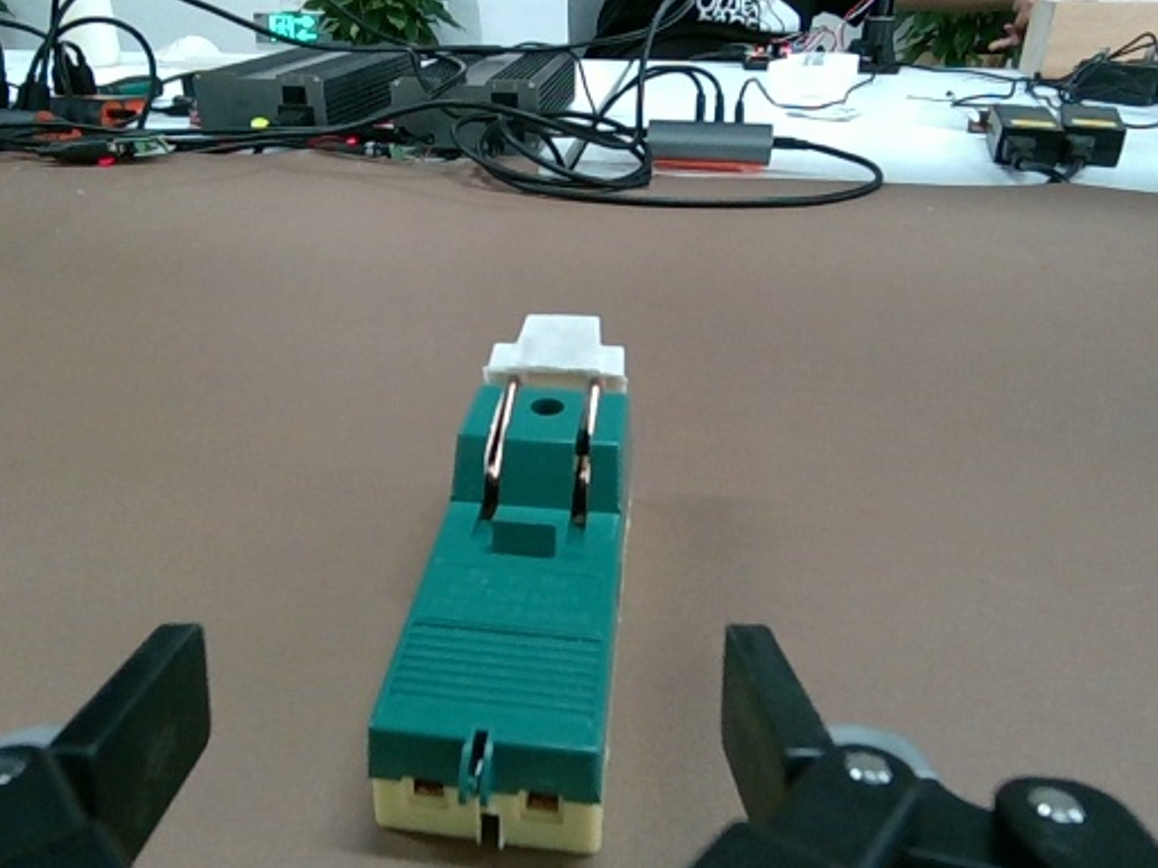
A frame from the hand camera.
load switch pixel - <507, 629>
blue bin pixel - Blue bin not found.
